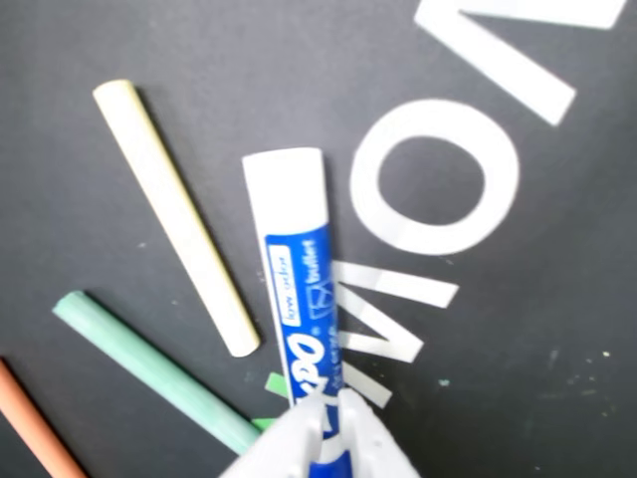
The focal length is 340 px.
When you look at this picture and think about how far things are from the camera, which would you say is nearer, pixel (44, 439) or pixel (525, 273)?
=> Pixel (525, 273)
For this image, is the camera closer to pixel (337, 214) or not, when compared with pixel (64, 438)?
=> Yes
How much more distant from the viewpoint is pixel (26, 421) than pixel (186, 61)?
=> 2.1 inches
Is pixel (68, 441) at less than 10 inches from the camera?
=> Yes
